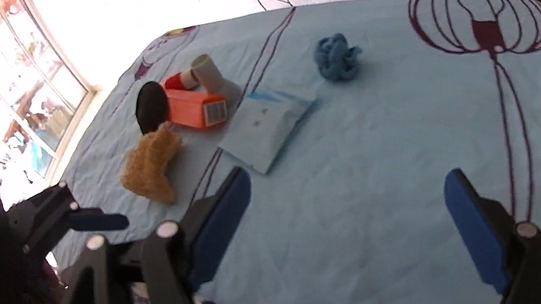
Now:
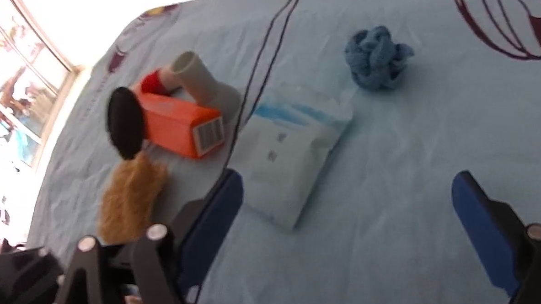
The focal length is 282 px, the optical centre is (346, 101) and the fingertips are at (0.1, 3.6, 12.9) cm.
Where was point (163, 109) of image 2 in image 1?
[182, 96]
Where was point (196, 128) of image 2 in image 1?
[206, 105]
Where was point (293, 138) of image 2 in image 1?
[272, 111]
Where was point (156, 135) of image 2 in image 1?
[175, 115]
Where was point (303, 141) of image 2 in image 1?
[279, 113]
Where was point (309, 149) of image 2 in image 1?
[282, 118]
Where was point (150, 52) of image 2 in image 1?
[171, 63]
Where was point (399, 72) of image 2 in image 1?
[352, 67]
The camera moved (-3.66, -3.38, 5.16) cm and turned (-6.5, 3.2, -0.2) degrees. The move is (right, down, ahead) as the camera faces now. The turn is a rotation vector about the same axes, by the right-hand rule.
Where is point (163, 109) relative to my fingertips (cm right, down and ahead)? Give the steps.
Match in image 1: (182, 96)
Lens distortion: noticeable, but triangulation still works here
With the camera's turn undone = (182, 96) rotated by (6.5, -3.2, 0.2) degrees = (159, 62)
Disparity in y = 62 - 109 = -47 px
Pixels from centre = 62 - 101 = -39 px
Depth = (focal length · move down - pixels from centre · move ahead) / disparity = (282 · (-3.38) - (-39) · 5.16) / (-47) = (-953.16 - (-201.24)) / (-47) = -751.92 / (-47) = 16.0 cm
Right of the camera ≈ -12.3 cm
Down from the camera ≈ 0.5 cm
From the fingertips = (right, down, depth) - fingertips = (-12.3, 0.5, 16.0) - (0.1, 3.6, 12.9) = (-12.4, -3.1, 3.1) cm
Would the fingertips close on that exact spot? no
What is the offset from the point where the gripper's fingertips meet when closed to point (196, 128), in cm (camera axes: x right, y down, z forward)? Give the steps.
Match in image 1: (206, 105)
Lens distortion: noticeable, but triangulation still works here
With the camera's turn undone = (206, 105) rotated by (6.5, -3.2, 0.2) degrees = (185, 72)
Disparity in y = 72 - 128 = -56 px
Pixels from centre = 72 - 101 = -29 px
Depth = (focal length · move down - pixels from centre · move ahead) / disparity = (282 · (-3.38) - (-29) · 5.16) / (-56) = (-953.16 - (-149.64)) / (-56) = -803.52 / (-56) = 14.3 cm
Right of the camera ≈ -8.5 cm
Down from the camera ≈ 1.5 cm
From the fingertips = (right, down, depth) - fingertips = (-8.5, 1.5, 14.3) - (0.1, 3.6, 12.9) = (-8.6, -2.1, 1.4) cm
Would the fingertips close on that exact spot? no
